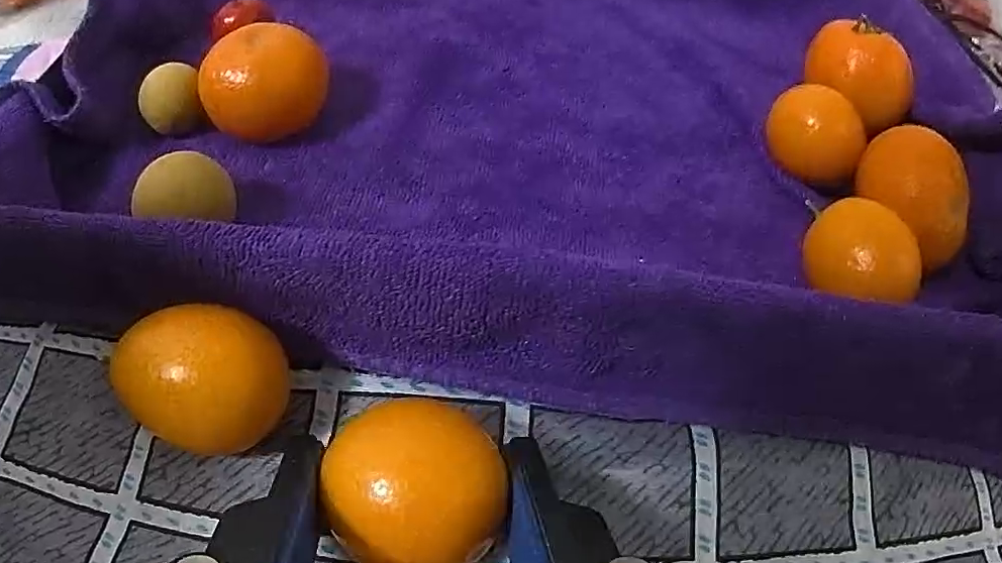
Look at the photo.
Which way the large orange at column 414, row 481 moves to reach the round orange at column 263, row 81, left or right in the image: left.
Compared with the purple cloth at column 532, row 195, the round orange at column 263, row 81 sits to the left in the photo.
The vertical direction in the picture that takes the large orange at column 414, row 481 to the purple cloth at column 532, row 195 is up.
The answer for where the large orange at column 414, row 481 is vertically in the image relative to the round orange at column 263, row 81 is down.
Pushing the purple cloth at column 532, row 195 to the large orange at column 414, row 481 moves it, in depth from the camera, closer
In terms of distance from the viewer, the round orange at column 263, row 81 is, compared with the large orange at column 414, row 481, farther.
